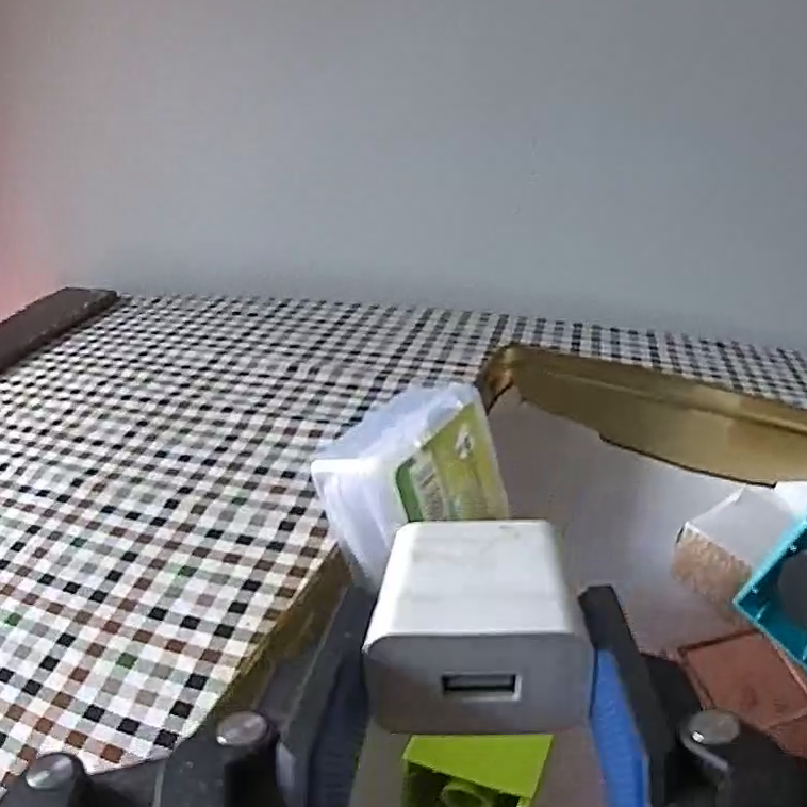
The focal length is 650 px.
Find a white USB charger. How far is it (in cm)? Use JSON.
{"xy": [475, 637], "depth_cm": 9.7}
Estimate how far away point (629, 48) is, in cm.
39.3
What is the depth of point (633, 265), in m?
0.476
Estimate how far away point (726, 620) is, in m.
0.218
